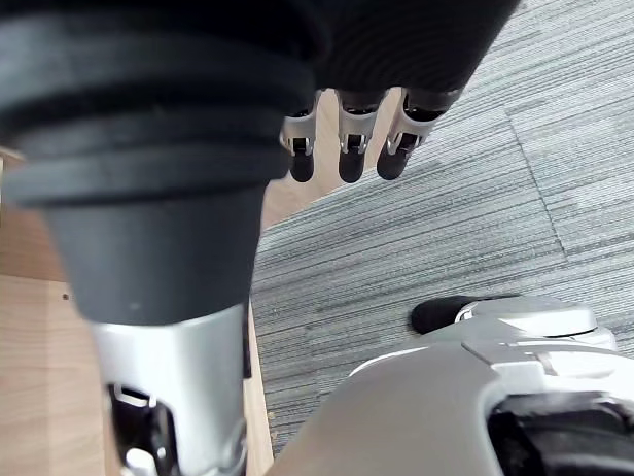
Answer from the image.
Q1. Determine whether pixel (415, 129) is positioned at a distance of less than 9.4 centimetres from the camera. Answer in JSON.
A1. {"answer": false}

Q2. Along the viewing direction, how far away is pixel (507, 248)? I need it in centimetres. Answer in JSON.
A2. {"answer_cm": 55.8}

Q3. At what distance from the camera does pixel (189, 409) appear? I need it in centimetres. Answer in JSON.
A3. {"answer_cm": 6.4}

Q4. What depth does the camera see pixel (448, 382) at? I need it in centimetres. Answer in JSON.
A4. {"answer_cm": 9.9}

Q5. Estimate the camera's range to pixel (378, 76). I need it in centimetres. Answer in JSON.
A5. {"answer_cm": 8.3}

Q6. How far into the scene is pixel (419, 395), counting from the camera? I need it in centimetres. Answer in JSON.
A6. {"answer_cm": 9.6}

